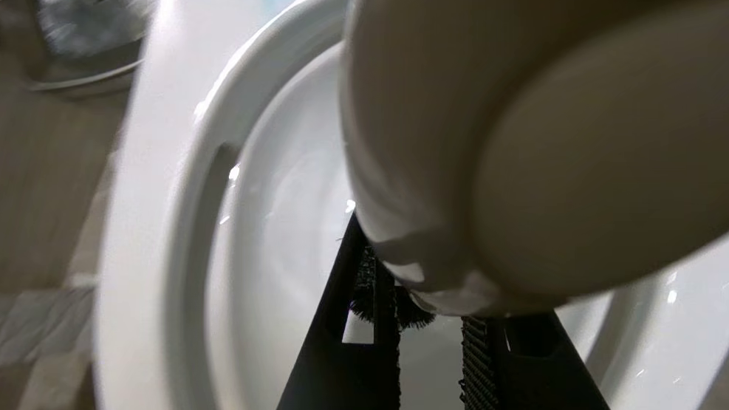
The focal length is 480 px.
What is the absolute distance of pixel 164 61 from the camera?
289 mm

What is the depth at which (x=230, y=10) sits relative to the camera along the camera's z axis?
0.932ft

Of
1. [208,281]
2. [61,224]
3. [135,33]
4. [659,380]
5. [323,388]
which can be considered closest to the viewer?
[323,388]

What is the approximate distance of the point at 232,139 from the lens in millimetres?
320

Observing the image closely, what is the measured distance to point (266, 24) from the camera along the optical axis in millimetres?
282

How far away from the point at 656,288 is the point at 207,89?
0.925 feet

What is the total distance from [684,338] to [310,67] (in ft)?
0.95

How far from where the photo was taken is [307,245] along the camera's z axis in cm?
40.8

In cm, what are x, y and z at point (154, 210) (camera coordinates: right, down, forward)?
(-12.4, 0.4, 28.6)

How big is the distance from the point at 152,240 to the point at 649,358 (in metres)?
0.29

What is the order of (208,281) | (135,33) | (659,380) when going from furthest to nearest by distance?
1. (135,33)
2. (208,281)
3. (659,380)

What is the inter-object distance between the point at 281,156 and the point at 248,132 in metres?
0.04

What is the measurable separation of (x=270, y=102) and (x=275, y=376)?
207 millimetres

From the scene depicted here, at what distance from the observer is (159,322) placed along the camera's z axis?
0.28m

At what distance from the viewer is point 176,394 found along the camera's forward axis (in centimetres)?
28.8

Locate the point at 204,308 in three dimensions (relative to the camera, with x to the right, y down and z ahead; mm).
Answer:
(-110, 72, 330)

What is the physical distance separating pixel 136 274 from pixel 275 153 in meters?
0.13

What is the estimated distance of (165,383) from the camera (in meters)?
0.28

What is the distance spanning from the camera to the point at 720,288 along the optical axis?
9.92 inches

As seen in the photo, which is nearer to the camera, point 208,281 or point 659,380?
point 659,380

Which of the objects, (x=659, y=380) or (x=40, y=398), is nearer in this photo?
(x=659, y=380)

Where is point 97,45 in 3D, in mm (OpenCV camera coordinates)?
(-253, -151, 465)
